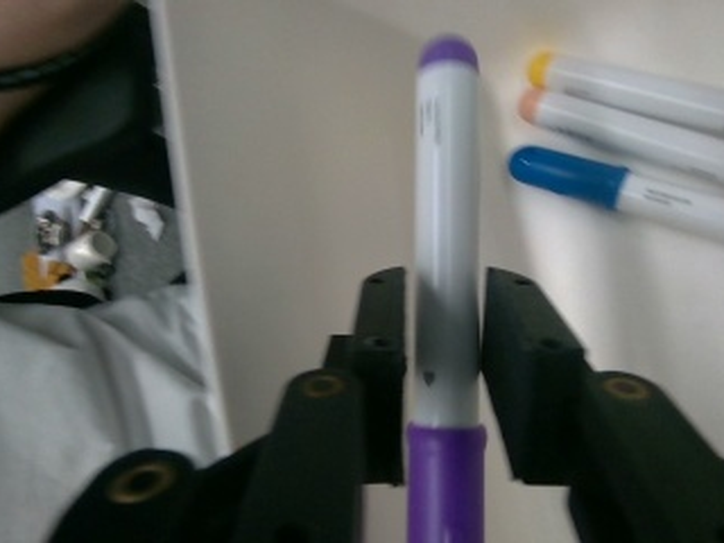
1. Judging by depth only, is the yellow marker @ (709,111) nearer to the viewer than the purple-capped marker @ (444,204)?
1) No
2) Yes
1)
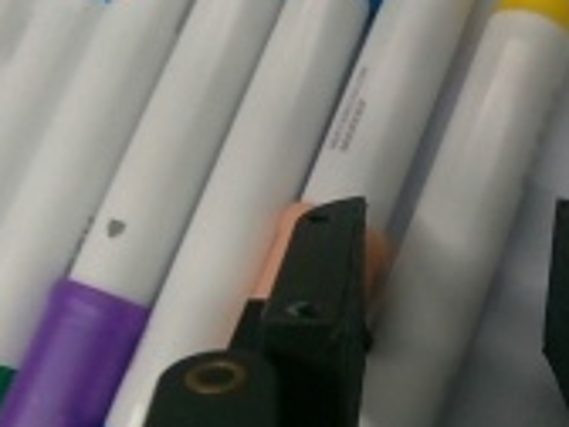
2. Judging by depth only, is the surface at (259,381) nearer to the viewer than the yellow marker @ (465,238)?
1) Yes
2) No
1)
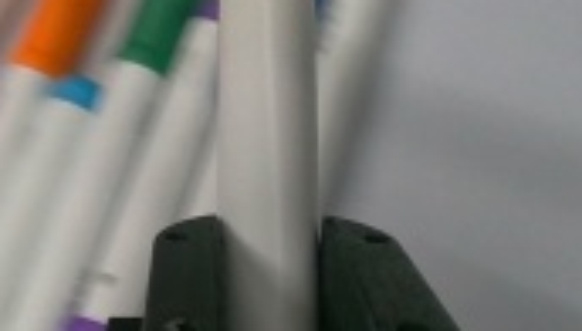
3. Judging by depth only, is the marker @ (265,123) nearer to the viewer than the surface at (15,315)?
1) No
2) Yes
2)
